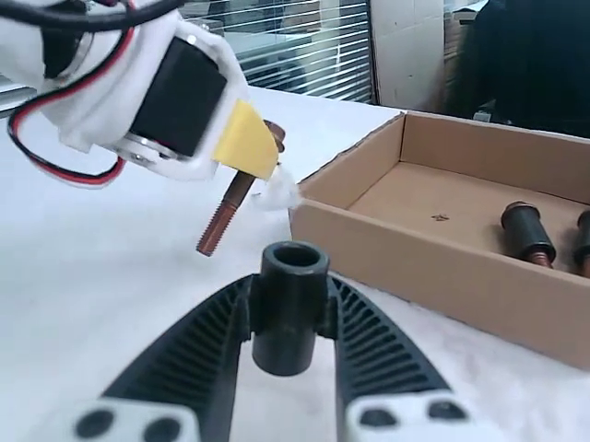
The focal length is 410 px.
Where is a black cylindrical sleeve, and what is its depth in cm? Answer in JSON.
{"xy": [288, 326], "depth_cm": 11.7}
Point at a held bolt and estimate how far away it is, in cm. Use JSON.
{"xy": [231, 207], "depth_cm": 19.0}
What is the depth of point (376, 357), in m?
0.09
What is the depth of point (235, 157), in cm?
15.5
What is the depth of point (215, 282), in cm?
22.8
